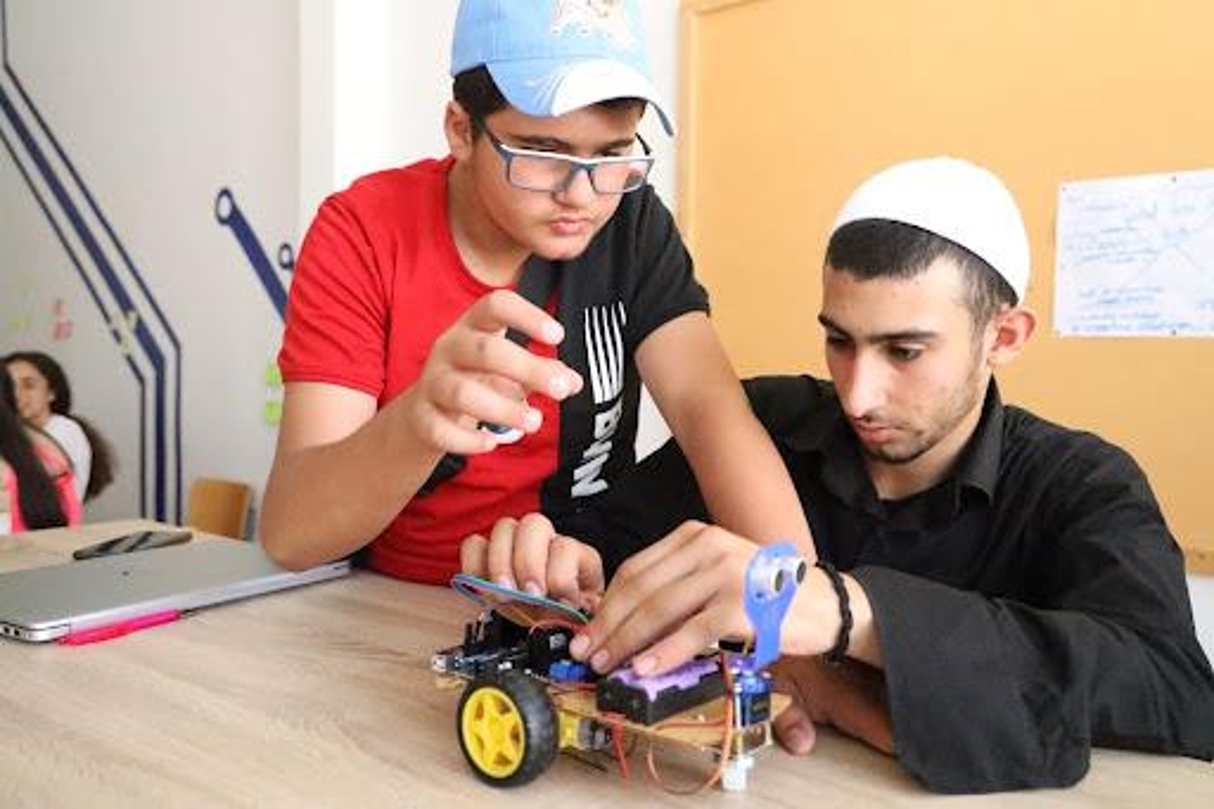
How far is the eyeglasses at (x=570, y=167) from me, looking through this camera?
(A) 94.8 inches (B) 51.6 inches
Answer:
B
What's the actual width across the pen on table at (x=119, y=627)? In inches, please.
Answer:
0.4 inches
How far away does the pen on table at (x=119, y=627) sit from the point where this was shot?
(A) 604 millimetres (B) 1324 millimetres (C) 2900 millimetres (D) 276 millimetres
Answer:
B
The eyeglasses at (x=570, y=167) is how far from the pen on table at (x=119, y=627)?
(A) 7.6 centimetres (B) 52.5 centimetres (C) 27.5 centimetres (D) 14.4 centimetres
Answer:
B
